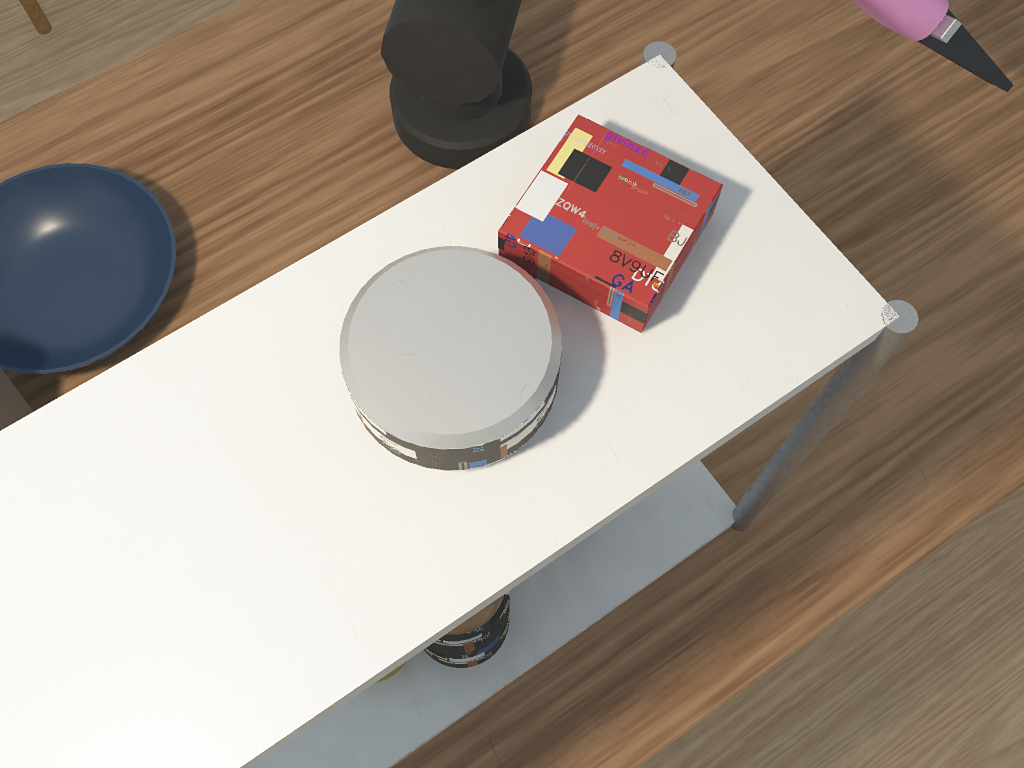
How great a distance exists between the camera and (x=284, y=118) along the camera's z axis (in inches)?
34.36

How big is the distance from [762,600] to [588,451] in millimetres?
358

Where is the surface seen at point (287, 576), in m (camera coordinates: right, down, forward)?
(-0.085, 0.073, 0.398)

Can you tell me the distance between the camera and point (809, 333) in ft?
1.44

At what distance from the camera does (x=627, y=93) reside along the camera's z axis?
0.48 meters

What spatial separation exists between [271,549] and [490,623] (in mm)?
211

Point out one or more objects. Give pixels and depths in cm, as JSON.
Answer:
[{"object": "can", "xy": [451, 357], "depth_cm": 39.5}]

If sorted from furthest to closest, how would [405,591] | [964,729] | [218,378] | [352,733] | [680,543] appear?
[964,729]
[680,543]
[352,733]
[218,378]
[405,591]

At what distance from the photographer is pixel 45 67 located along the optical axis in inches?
78.75

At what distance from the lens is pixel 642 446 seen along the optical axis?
1.375 ft

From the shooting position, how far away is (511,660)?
0.69m

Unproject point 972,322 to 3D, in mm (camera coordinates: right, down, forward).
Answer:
(352, -47, 805)

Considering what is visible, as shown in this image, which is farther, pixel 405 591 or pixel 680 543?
pixel 680 543

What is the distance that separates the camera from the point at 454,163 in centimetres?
84.3

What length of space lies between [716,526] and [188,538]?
0.42 m

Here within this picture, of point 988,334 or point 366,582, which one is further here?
point 988,334

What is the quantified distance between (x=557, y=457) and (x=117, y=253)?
53.2 centimetres

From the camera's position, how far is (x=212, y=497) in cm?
41.0
